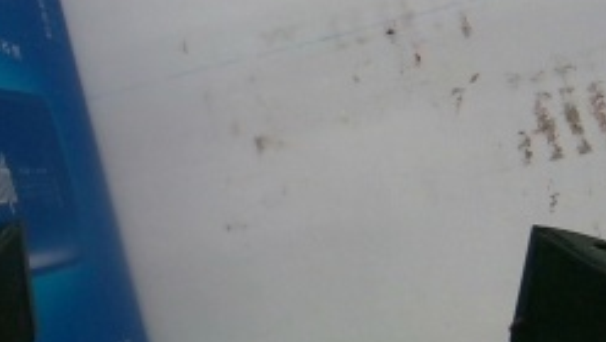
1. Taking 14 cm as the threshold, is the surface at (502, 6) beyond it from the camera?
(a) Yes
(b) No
(a)
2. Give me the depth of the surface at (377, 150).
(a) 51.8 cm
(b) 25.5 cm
(b)
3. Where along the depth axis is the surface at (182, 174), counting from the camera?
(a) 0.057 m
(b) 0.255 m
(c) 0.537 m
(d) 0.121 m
(b)
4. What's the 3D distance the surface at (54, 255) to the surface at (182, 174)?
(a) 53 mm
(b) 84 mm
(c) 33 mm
(b)
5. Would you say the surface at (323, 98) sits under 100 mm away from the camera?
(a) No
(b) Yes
(a)
